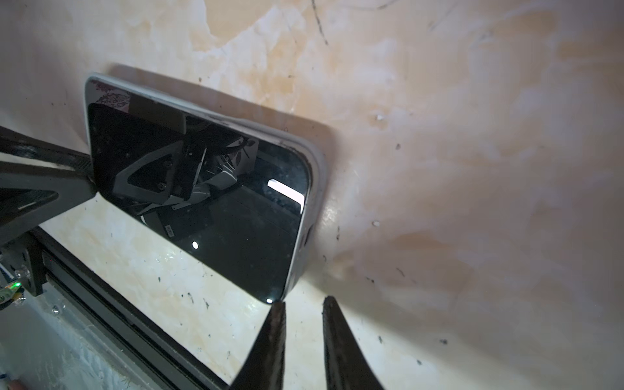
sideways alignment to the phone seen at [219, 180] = left: 35 mm
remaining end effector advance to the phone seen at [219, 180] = 24 mm
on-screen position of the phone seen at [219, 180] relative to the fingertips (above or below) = above
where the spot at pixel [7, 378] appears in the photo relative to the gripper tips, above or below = below
